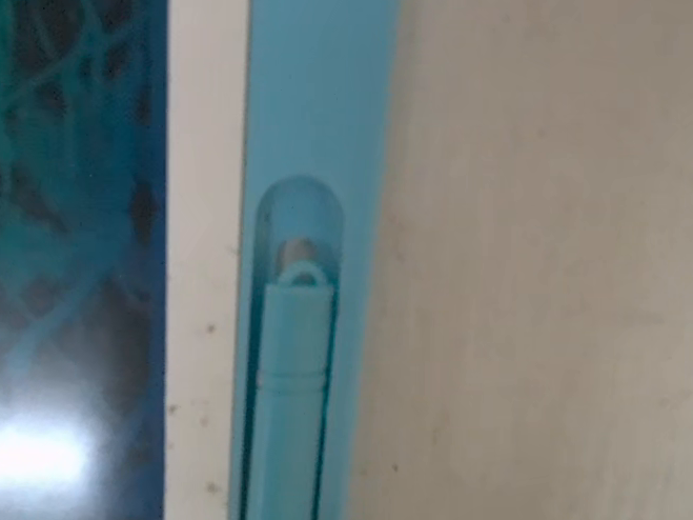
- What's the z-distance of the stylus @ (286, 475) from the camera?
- ~9.2 centimetres
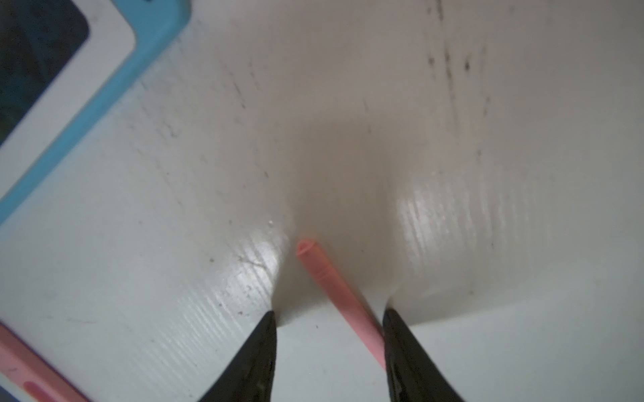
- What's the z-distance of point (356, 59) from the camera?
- ~6.5 centimetres
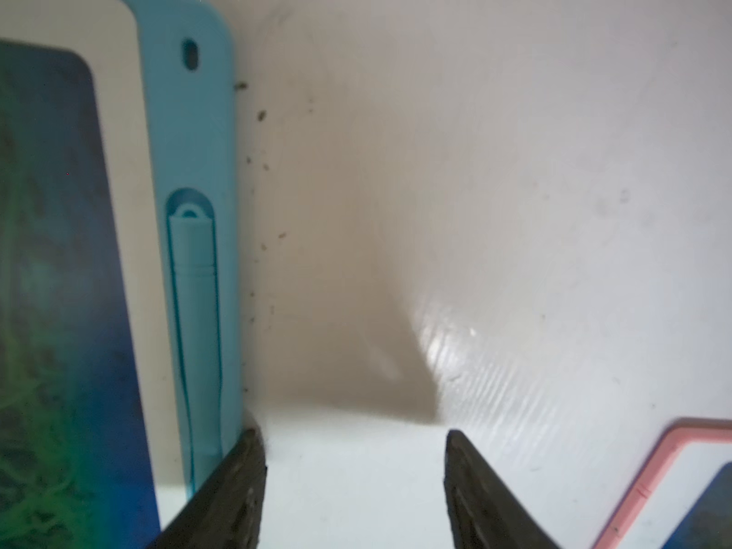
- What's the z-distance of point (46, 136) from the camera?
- ~6.0 centimetres
